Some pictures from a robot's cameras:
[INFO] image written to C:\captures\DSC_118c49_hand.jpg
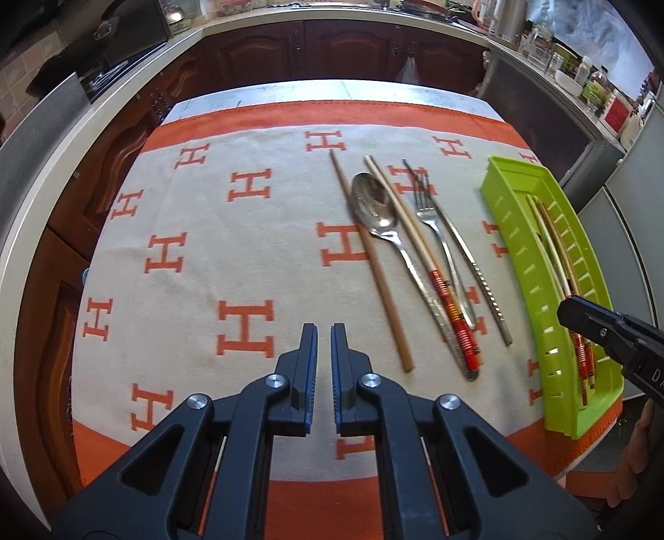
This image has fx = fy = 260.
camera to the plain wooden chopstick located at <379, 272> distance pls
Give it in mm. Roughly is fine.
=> 203 mm
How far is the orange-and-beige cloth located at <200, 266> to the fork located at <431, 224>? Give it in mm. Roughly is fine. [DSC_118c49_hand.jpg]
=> 219 mm
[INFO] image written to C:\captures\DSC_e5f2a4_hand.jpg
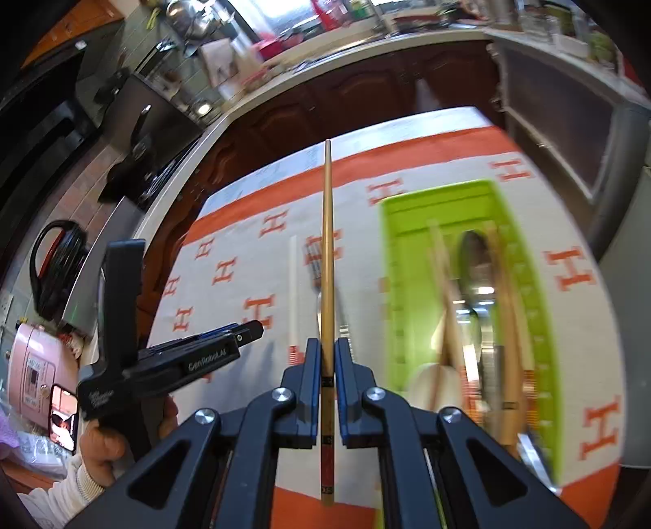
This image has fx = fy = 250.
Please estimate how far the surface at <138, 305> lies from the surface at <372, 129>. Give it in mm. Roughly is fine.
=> 629 mm
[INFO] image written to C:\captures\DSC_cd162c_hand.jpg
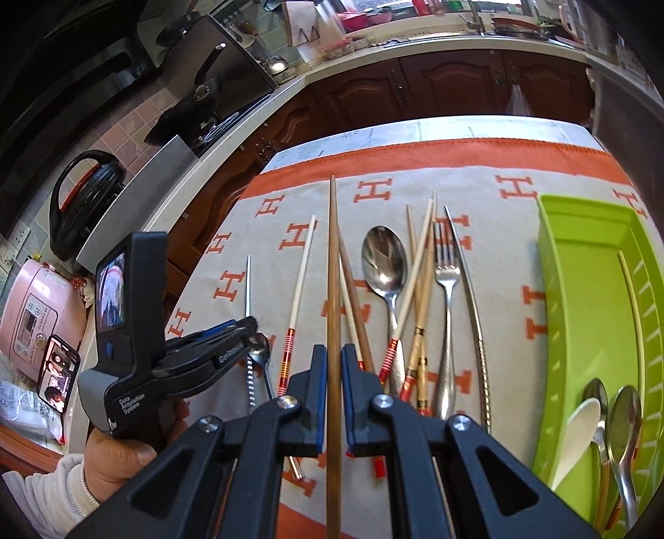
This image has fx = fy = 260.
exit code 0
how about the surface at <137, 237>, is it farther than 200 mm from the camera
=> no
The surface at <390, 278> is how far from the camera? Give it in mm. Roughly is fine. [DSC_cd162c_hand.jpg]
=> 205 mm
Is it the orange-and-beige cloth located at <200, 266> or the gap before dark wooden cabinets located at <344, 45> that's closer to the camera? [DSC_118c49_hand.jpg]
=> the orange-and-beige cloth
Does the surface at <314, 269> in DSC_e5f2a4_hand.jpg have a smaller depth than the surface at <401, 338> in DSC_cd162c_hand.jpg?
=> no
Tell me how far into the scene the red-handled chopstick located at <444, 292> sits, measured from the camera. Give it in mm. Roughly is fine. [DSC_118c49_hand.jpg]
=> 191 mm
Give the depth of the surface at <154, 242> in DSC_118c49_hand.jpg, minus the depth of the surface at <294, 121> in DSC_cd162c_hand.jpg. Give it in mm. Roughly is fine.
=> -488 mm
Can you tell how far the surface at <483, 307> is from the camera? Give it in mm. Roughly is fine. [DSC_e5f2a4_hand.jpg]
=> 165 mm
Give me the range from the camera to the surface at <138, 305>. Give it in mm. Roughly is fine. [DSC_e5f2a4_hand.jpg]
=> 452 mm
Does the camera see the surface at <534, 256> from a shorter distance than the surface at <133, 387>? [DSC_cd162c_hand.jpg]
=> no
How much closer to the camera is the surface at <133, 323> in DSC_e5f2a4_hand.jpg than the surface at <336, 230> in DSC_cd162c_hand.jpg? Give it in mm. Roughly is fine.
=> 51 mm
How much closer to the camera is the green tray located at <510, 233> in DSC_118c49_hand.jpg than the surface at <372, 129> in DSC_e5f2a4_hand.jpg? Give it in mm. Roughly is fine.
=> 198 mm
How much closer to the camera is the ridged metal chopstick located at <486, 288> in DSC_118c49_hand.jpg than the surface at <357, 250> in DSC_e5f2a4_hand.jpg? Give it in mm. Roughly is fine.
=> 76 mm
